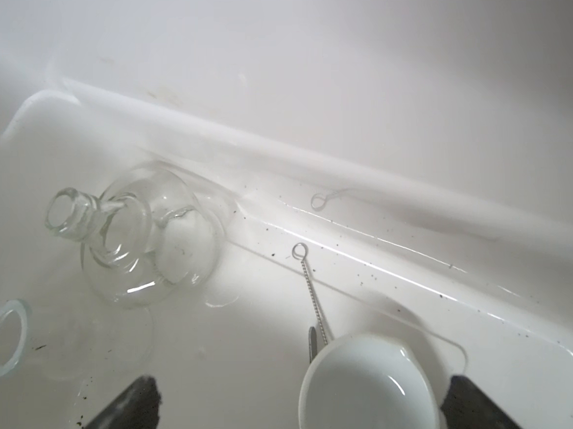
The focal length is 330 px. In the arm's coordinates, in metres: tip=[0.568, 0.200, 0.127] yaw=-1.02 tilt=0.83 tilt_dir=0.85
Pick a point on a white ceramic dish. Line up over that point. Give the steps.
White ceramic dish: at (368, 410)
Spot straight below the gripper: (348, 368)
Error right in the picture ~ 0.008 m
Error up in the picture ~ -0.020 m
Picture right, in the arm's axes = (cos(yaw), sin(yaw)) = (cos(-1.02), sin(-1.02)) = (0.523, -0.852)
Picture up, in the arm's axes = (-sin(yaw), cos(yaw)) = (0.852, 0.523)
Move = error right * picture right + error up * picture up = 0.008 * (0.523, -0.852) + (-0.020) * (0.852, 0.523) = (-0.013, -0.017) m
Target = tip + move = (0.568, 0.200) + (-0.013, -0.017) = (0.555, 0.183) m
Length of the move = sqrt((-0.013)**2 + (-0.017)**2) = 0.021 m
Lined up before the move (within 0.02 m)? 0.021 >= 0.02, so no
